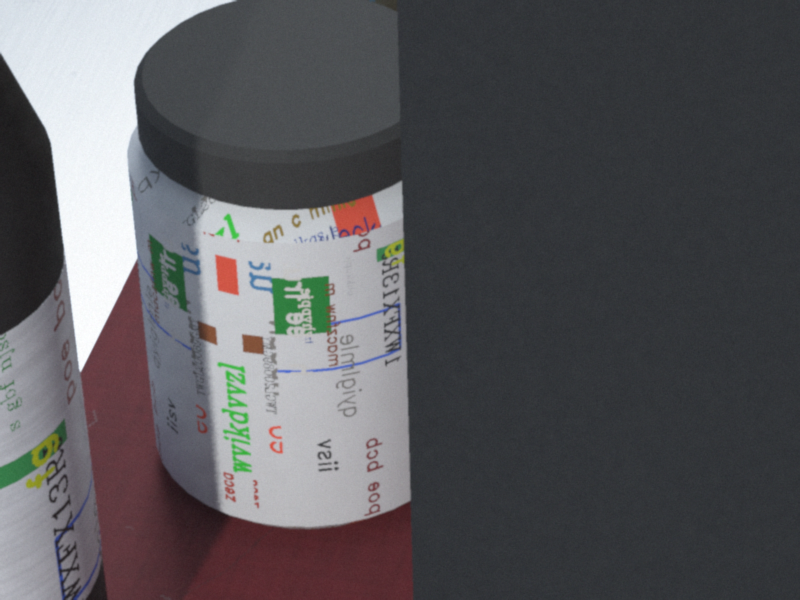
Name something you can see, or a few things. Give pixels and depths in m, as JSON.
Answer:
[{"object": "jar", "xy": [275, 258], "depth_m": 0.542}]

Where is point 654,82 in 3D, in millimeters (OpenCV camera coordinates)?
(28, -24, 286)

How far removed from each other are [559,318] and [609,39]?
0.162 ft

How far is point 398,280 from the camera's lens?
1.819 ft

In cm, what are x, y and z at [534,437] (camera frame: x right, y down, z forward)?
(1.8, 1.9, 35.2)

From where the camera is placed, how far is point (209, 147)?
0.54 metres

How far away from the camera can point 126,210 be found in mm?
702

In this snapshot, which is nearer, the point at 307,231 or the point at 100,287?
the point at 307,231

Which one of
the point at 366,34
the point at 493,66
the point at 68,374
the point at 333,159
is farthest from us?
the point at 366,34

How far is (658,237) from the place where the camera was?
0.29 meters

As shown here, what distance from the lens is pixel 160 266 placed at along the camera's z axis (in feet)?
1.84

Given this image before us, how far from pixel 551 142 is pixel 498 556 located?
0.274ft

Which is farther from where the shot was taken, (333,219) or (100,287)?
(100,287)

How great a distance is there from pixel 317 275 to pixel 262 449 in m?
0.05

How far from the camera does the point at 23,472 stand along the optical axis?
487mm

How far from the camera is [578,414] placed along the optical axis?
33.4cm

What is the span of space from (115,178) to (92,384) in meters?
0.09

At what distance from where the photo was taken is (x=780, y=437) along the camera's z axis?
0.28m
